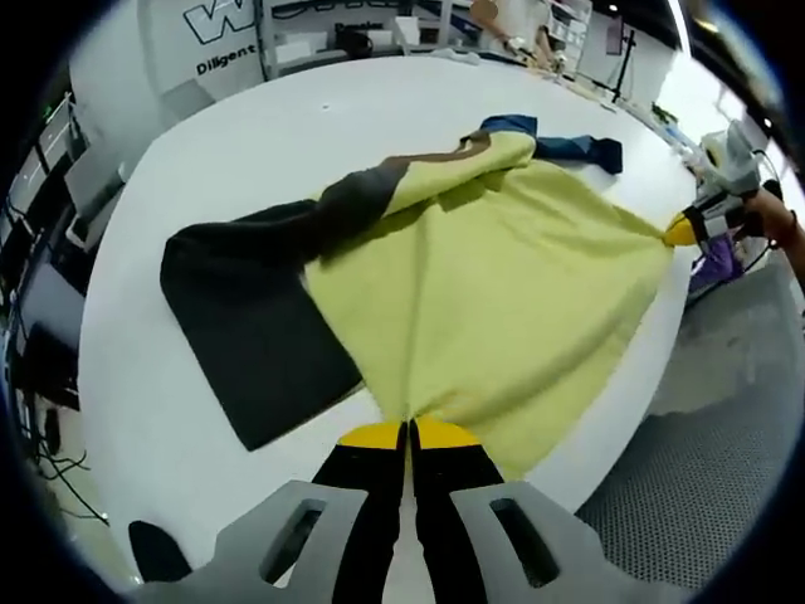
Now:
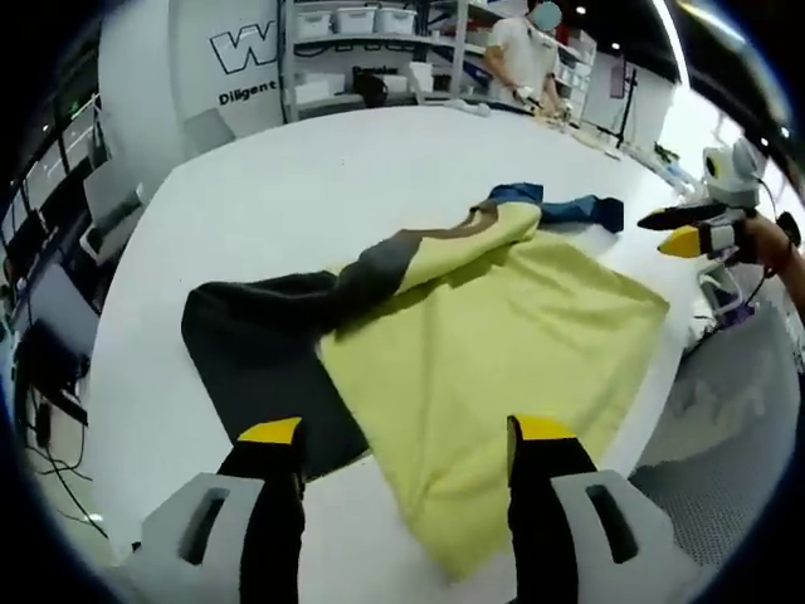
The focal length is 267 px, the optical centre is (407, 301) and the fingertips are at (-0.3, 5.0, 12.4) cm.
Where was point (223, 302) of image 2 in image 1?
[202, 243]
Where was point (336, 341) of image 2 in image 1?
[322, 268]
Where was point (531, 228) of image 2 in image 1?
[526, 156]
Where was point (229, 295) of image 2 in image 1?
[208, 234]
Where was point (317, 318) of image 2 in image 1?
[300, 245]
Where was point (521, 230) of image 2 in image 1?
[515, 157]
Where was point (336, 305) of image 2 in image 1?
[319, 229]
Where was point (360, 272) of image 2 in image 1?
[345, 194]
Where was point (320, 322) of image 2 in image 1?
[303, 249]
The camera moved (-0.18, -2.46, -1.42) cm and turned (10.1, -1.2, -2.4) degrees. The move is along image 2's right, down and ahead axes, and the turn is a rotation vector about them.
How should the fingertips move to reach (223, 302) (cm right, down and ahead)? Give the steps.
In image 1: (202, 243)
Lens distortion: too large to triangulate
Depth by eye ≈ 18.5 cm
Right of the camera ≈ -15.4 cm
Down from the camera ≈ 0.1 cm
From the fingertips = (right, down, depth) - fingertips = (-15.4, 0.1, 18.5) - (-0.3, 5.0, 12.4) = (-15.1, -4.9, 6.1) cm
Between the fingers? no
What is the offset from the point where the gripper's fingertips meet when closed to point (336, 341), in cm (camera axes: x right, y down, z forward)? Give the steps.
In image 1: (322, 268)
Lens distortion: too large to triangulate
Depth by eye ≈ 20.3 cm
Right of the camera ≈ -5.6 cm
Down from the camera ≈ 3.2 cm
From the fingertips = (right, down, depth) - fingertips = (-5.6, 3.2, 20.3) - (-0.3, 5.0, 12.4) = (-5.3, -1.8, 7.9) cm
Between the fingers? no
